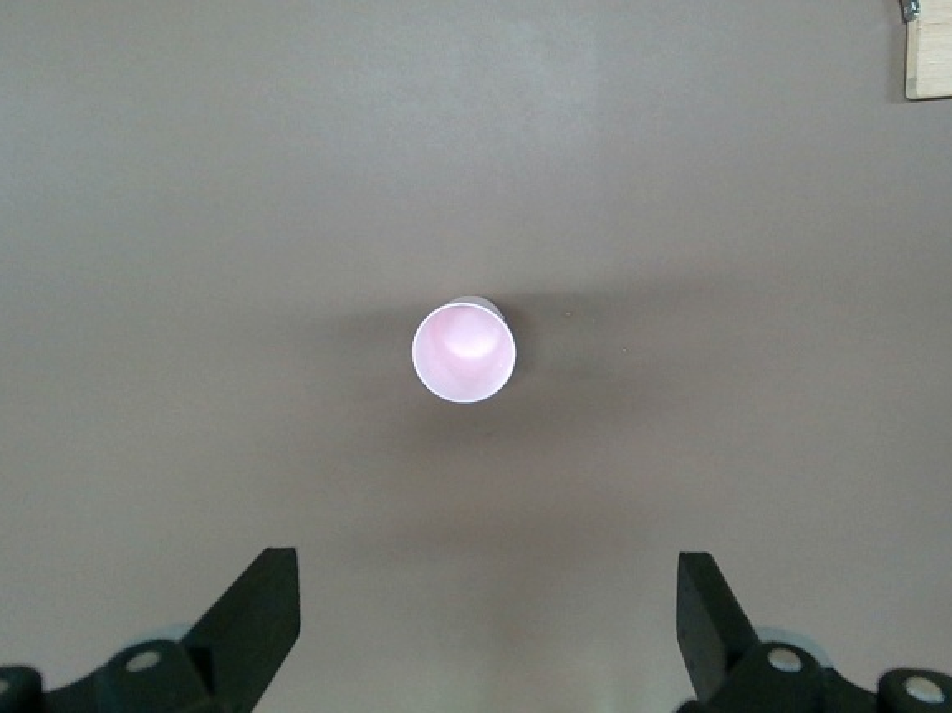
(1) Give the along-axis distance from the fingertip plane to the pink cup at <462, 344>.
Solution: 0.383 metres more.
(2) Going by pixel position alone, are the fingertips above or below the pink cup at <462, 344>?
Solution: The fingertips appear below the pink cup at <462, 344> in the picture.
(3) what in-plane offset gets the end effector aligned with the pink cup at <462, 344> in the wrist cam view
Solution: Shift it 0.049 metres to the left and 0.010 metres up.
